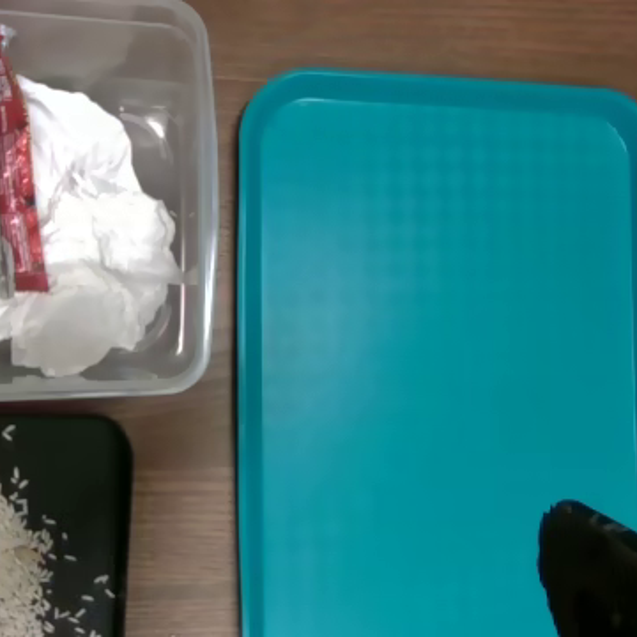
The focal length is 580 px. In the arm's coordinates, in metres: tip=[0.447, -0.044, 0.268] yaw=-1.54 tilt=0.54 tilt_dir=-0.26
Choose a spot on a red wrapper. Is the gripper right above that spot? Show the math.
Red wrapper: pixel (0, 151)
Where the gripper would land: (191, 396)
Gap right in the image ≈ -0.096 m
Gap up in the image ≈ 0.122 m
Image right, in the arm's axes = (cos(yaw), sin(yaw)) = (cos(-1.54), sin(-1.54)) = (0.031, -1.000)
Image up, in the arm's axes = (-sin(yaw), cos(yaw)) = (1.000, 0.031)
Move = gap right * image right + gap up * image up = -0.096 * (0.031, -1.000) + 0.122 * (1.000, 0.031) = (0.119, 0.100) m
New position = tip + move = (0.447, -0.044) + (0.119, 0.100) = (0.566, 0.056) m
Length of the move = sqrt(0.119^2 + 0.100^2) = 0.155 m
Lined up (within 0.02 m)? 0.155 >= 0.02, so no
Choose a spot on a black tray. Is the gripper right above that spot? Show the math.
Black tray: pixel (85, 487)
Where the gripper would land: (191, 396)
Gap right in the image ≈ -0.063 m
Gap up in the image ≈ -0.055 m
Image right, in the arm's axes = (cos(yaw), sin(yaw)) = (cos(-1.54), sin(-1.54)) = (0.031, -1.000)
Image up, in the arm's axes = (-sin(yaw), cos(yaw)) = (1.000, 0.031)
Move = gap right * image right + gap up * image up = -0.063 * (0.031, -1.000) + (-0.055) * (1.000, 0.031) = (-0.057, 0.061) m
New position = tip + move = (0.447, -0.044) + (-0.057, 0.061) = (0.390, 0.017) m
Length of the move = sqrt((-0.057)^2 + 0.061^2) = 0.083 m
Lined up (within 0.02 m)? 0.083 >= 0.02, so no
